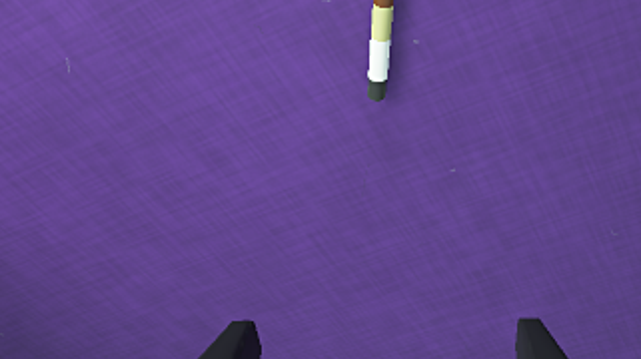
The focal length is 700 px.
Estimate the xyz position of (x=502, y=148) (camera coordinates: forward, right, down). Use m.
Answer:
(0.301, 0.080, -0.014)

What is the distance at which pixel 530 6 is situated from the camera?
25.7cm

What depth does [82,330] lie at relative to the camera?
41.6 cm

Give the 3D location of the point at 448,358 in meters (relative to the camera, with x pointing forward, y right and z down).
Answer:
(0.402, 0.074, 0.103)

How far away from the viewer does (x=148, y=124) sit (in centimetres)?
31.6

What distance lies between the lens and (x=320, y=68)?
0.287m

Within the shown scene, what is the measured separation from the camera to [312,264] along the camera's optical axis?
1.189ft

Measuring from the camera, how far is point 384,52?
27.0cm

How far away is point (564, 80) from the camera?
0.275 metres

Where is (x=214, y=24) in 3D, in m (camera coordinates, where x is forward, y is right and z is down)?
(0.280, -0.040, -0.060)

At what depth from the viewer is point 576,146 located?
0.295 meters

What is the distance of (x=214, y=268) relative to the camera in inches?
14.64
